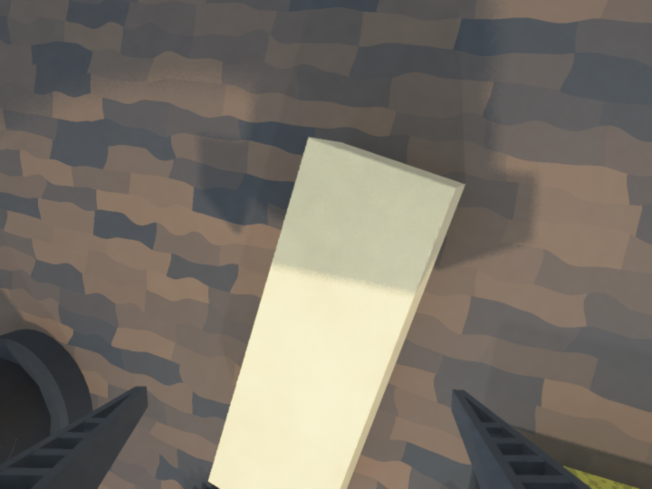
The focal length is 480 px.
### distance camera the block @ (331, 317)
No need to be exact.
0.18 metres

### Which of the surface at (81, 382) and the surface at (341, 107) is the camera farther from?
the surface at (81, 382)

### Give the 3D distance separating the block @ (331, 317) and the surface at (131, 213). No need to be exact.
0.14 metres

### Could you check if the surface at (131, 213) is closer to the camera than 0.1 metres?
no

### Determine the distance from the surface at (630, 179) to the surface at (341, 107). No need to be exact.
0.11 metres

